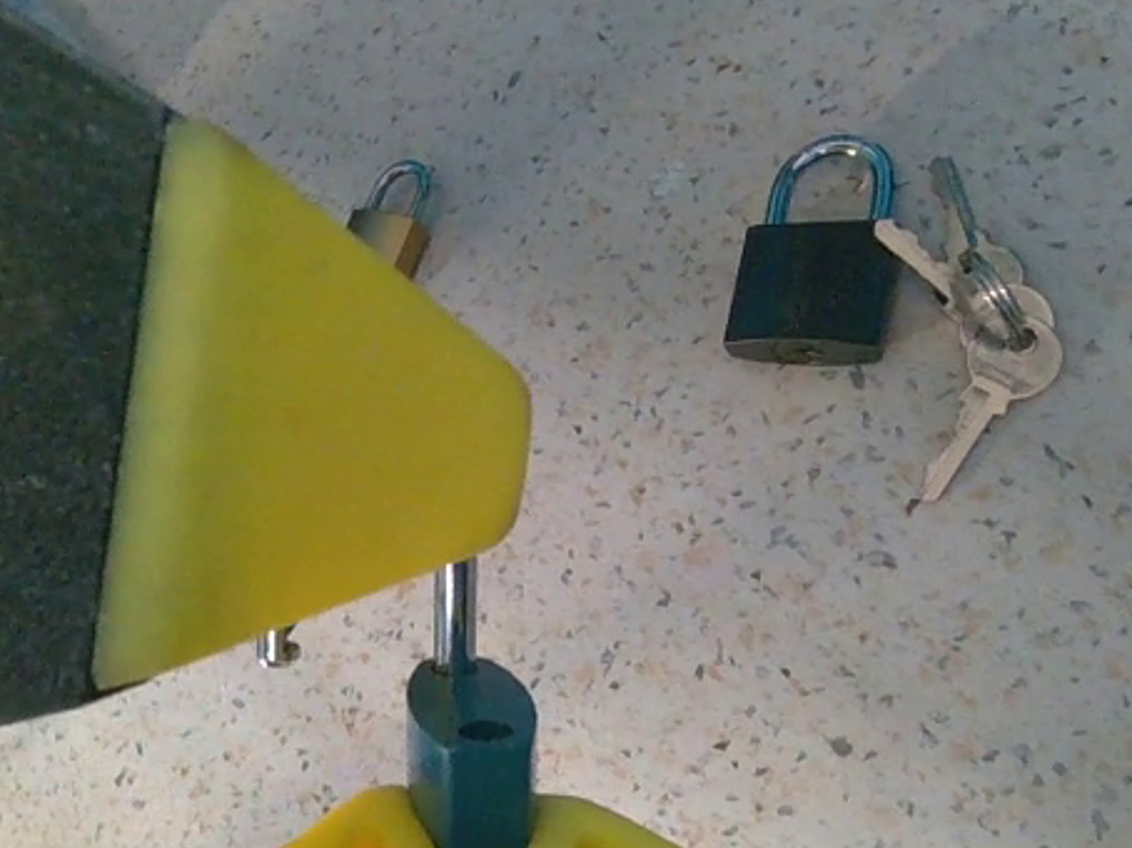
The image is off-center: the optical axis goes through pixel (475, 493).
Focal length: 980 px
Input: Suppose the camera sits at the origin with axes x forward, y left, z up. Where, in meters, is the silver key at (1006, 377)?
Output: (0.184, -0.101, 0.022)
